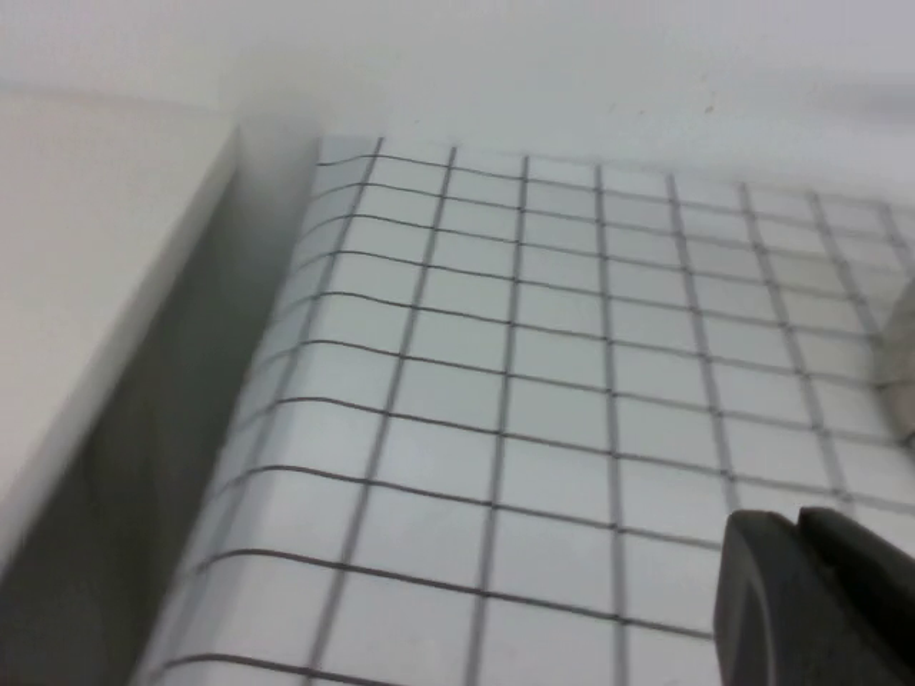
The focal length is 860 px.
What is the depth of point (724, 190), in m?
0.593
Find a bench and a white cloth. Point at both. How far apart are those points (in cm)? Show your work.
Bench: at (545, 430), depth ≈ 38.3 cm
White cloth: at (472, 373), depth ≈ 40.7 cm
Difference across the image ≈ 4.0 cm
Depth difference = 40.7 - 38.3 = 2.4 cm
Total distance = √(difference across the image² + depth difference²) = √(4.0² + 2.4²) = 4.7 cm
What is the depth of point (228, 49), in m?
0.551
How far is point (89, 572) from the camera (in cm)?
62.5
